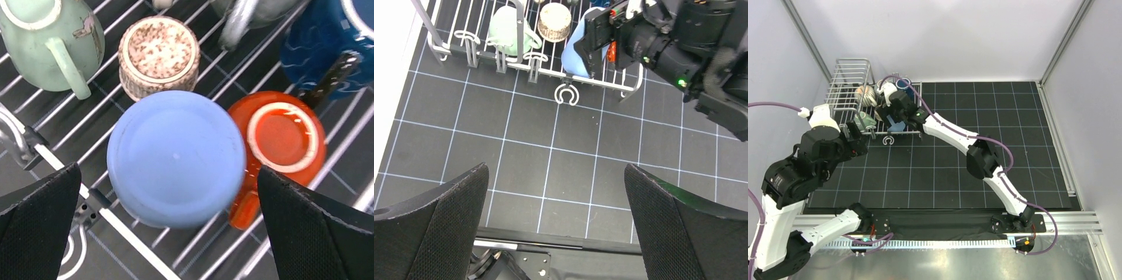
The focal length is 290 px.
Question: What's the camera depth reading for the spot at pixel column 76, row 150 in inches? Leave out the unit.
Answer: 11.3

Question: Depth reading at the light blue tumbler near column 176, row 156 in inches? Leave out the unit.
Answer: 5.7

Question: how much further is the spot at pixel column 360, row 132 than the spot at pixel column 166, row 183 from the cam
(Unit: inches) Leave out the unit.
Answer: 7.3

